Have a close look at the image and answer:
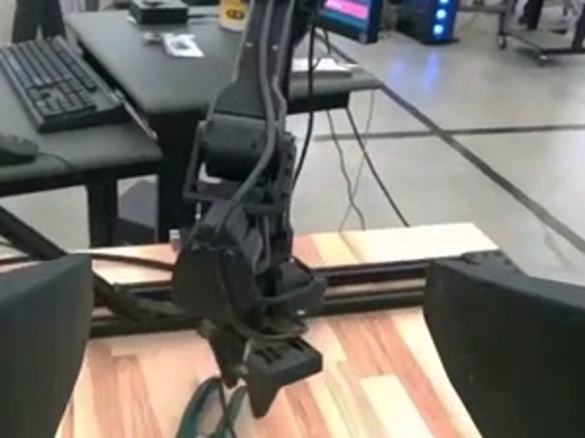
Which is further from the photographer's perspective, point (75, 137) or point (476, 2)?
point (476, 2)

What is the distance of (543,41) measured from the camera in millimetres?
4749

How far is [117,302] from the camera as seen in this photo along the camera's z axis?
27.74 inches

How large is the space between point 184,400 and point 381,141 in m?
2.784

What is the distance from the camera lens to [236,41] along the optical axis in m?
1.276

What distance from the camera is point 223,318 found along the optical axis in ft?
1.673

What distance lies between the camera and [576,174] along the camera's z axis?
3.239 m

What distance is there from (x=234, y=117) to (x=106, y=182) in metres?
0.522

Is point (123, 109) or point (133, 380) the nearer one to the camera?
point (133, 380)

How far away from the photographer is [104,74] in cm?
114.5

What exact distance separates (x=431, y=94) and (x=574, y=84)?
107.0cm

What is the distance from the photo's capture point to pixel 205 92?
3.377 ft

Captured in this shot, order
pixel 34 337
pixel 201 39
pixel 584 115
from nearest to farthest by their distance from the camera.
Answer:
pixel 34 337 < pixel 201 39 < pixel 584 115

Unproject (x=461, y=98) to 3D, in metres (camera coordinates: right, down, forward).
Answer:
(0.999, -0.737, 3.954)

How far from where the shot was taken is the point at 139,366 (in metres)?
0.689

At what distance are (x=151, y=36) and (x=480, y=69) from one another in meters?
3.628

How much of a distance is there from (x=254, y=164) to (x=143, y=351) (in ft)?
1.036

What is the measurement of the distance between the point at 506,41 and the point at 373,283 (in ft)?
15.176

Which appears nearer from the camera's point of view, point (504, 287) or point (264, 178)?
point (504, 287)

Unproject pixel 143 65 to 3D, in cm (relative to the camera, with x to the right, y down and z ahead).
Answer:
(-27.3, -28.1, 111.0)

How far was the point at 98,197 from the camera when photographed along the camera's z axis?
1545mm

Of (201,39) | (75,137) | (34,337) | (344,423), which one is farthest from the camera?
(201,39)

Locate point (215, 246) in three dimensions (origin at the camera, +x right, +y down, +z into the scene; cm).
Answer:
(-6.2, 2.1, 49.2)
